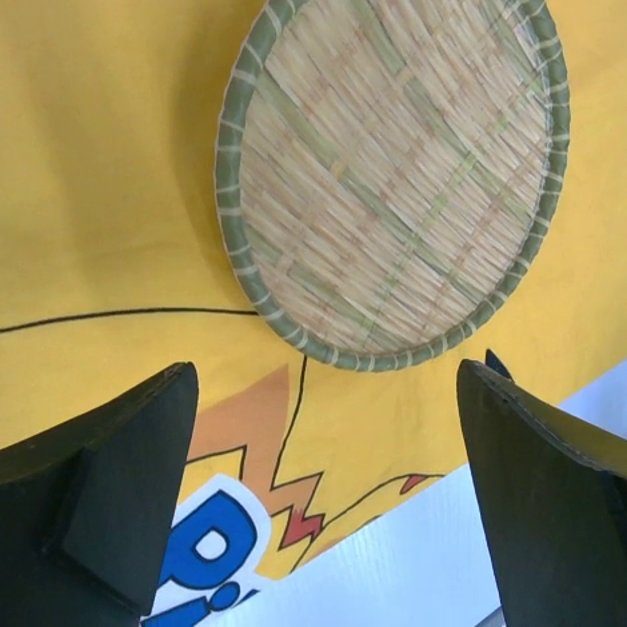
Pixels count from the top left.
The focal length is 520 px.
Q: how far to the plate at pixel column 402, row 175 from the fingertips
(in centimetres) Just the number.
A: 11.4
